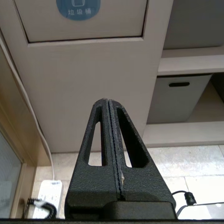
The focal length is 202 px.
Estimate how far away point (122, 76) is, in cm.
59.4
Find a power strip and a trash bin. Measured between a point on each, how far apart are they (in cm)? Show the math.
Power strip: at (49, 197), depth ≈ 78.4 cm
Trash bin: at (80, 18), depth ≈ 47.3 cm
Offset in the image plane ≈ 56.8 cm
Depth offset = 78.4 - 47.3 = 31.1 cm
Straight-line distance = sqrt(offset in the image plane^2 + depth offset^2) = sqrt(56.8^2 + 31.1^2) = 64.8 cm
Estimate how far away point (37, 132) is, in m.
0.77
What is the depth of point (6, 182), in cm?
68.4
